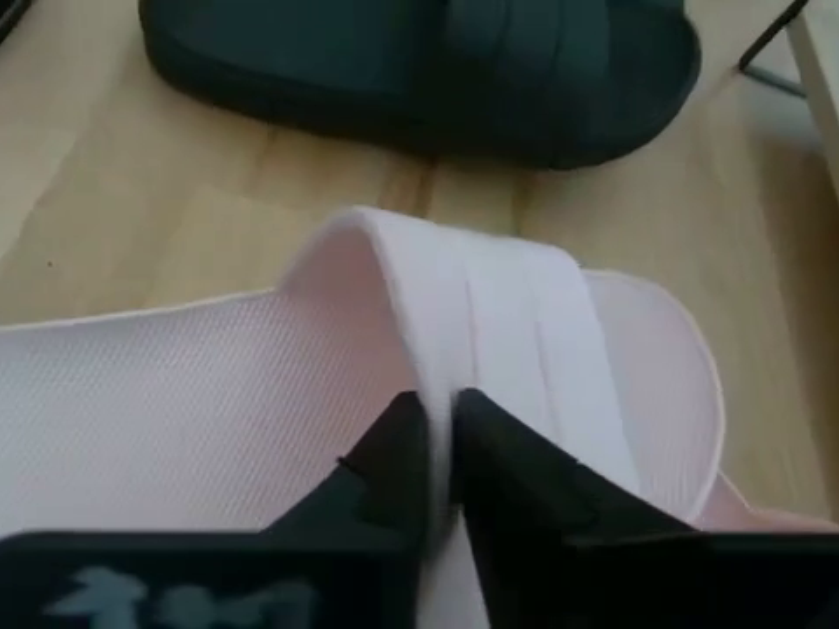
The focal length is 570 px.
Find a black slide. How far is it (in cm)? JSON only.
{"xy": [542, 84], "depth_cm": 20.8}
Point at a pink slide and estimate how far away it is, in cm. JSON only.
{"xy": [161, 420], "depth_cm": 15.4}
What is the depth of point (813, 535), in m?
0.036
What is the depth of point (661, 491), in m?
0.173
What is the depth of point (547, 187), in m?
0.271
